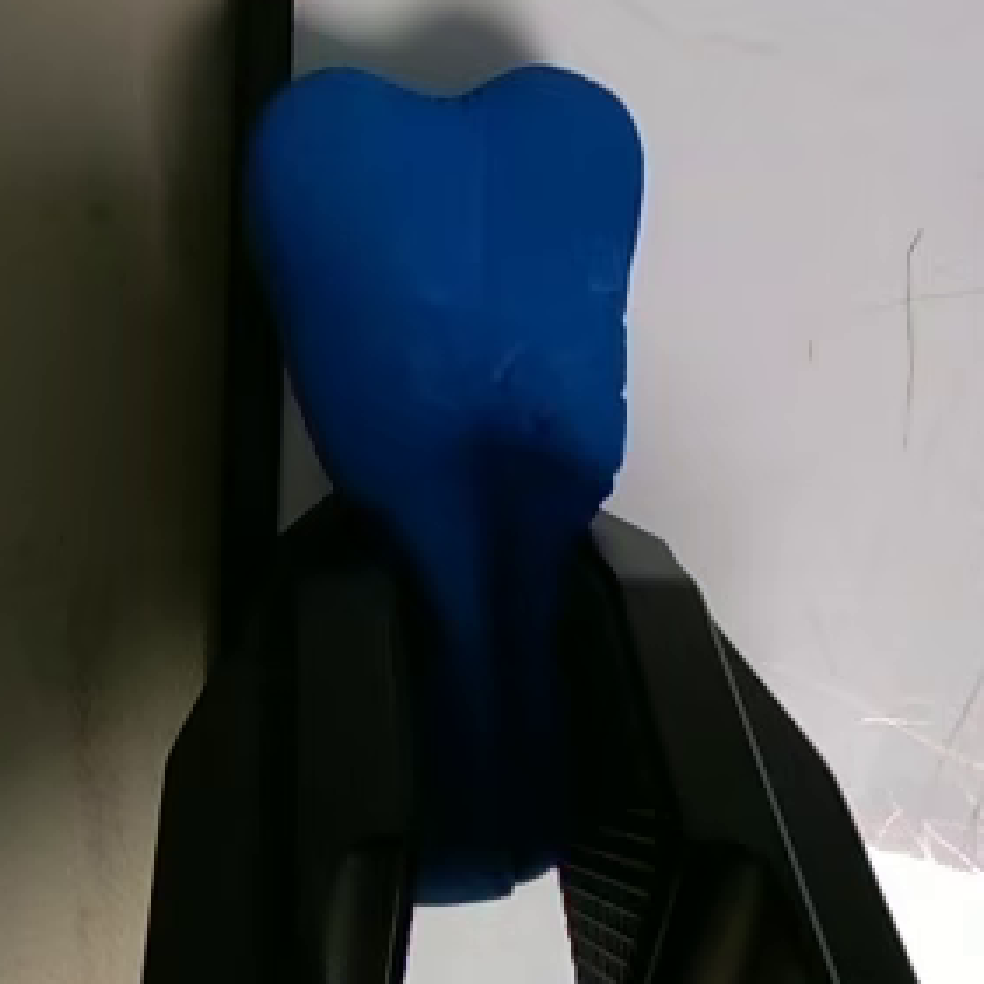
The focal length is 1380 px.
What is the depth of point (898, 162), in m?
0.14
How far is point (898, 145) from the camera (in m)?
0.14
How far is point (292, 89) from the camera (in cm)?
11.6
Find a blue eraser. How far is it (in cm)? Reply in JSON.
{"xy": [460, 365], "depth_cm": 12.1}
